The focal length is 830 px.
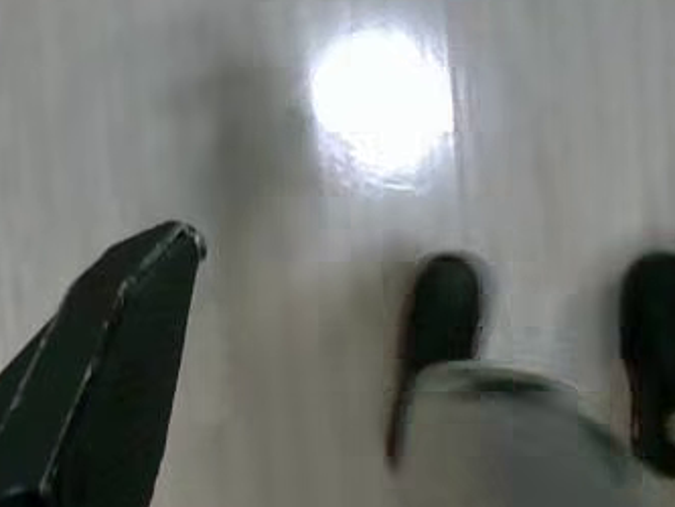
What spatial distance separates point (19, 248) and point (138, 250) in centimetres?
62.5

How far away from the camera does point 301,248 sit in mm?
680

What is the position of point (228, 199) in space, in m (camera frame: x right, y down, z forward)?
(-0.087, -0.044, 0.673)

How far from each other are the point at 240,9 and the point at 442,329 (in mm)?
296

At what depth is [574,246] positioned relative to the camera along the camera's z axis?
2.231 feet

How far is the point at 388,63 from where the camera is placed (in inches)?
25.27

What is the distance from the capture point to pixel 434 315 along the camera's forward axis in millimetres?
626

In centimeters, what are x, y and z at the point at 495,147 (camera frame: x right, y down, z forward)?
(13.0, -8.7, 66.7)

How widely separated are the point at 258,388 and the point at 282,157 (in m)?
0.190

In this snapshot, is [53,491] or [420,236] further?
[420,236]

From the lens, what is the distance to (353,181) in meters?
0.665

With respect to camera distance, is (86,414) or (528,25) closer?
(86,414)

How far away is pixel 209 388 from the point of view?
0.695 m

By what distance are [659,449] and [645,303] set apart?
0.376 feet

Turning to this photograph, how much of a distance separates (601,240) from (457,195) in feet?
0.417

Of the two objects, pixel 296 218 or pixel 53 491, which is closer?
pixel 53 491

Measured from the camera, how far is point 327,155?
0.659 metres

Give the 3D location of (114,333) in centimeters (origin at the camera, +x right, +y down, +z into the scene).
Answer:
(-2.2, 0.8, 8.5)

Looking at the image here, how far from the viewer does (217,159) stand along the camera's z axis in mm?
668

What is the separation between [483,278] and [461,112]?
137 mm

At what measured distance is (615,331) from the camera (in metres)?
0.686
